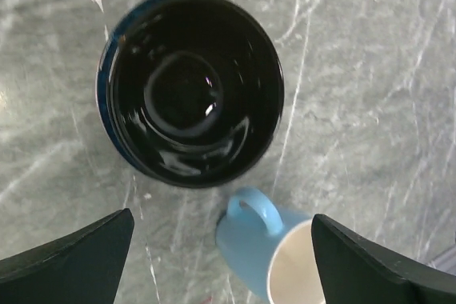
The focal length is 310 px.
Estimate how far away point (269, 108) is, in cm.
21.9
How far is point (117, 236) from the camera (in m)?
0.133
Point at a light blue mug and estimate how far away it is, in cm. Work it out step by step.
Position in the image: (263, 238)
Endpoints: (248, 285), (307, 216)
Apparent size = sqrt((307 - 248)^2 + (285 - 216)^2) = 91 px
True size ≈ 7.7 cm
Distance from the camera = focal length * true size / apparent size = 310 * 7.7 / 91 = 26.2 cm
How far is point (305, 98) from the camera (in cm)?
35.3
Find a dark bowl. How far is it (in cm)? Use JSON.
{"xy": [190, 88], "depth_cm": 23.1}
